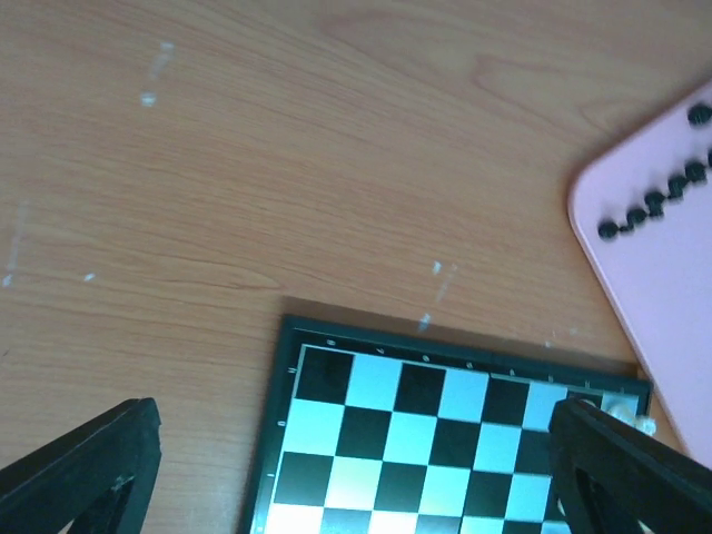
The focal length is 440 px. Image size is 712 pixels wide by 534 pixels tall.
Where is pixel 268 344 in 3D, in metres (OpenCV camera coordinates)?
(-0.052, 0.046, 0.270)

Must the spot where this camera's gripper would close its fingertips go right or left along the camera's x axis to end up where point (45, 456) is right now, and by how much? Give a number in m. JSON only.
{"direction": "left", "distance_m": 0.048}

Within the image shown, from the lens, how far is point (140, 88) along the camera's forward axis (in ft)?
0.816

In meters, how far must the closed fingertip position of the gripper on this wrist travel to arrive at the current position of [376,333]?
0.178

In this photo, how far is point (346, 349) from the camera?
26.5 cm

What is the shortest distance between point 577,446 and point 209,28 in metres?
0.280

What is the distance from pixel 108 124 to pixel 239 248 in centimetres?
10.1

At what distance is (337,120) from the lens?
10.94 inches

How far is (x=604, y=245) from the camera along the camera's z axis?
0.327m

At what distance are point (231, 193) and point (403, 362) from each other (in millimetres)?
149

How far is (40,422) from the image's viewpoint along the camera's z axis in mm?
239

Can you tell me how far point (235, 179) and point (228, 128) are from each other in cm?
3.1

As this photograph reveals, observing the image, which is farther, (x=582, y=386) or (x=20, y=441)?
(x=582, y=386)

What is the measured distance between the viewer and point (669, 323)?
1.131ft

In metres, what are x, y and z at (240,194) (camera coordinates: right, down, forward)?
(-0.067, -0.046, 0.264)

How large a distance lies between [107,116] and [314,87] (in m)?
0.122

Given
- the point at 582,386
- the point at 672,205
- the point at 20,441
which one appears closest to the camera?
the point at 20,441

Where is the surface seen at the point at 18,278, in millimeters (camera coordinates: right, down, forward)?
(-182, 5, 235)

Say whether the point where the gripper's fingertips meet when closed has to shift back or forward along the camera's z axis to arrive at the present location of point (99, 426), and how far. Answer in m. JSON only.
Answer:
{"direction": "back", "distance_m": 0.018}

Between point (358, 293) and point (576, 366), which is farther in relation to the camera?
point (576, 366)

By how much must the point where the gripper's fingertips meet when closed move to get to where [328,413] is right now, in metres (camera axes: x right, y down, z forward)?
(-0.015, 0.053, 0.168)

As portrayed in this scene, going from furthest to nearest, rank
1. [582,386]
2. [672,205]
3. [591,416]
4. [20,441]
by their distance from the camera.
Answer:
1. [672,205]
2. [582,386]
3. [20,441]
4. [591,416]

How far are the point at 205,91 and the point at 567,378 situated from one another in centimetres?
30.6

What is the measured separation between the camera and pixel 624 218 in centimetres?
33.2

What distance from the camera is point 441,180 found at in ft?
0.972

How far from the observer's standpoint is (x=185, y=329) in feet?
0.844

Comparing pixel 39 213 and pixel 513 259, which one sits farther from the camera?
pixel 513 259
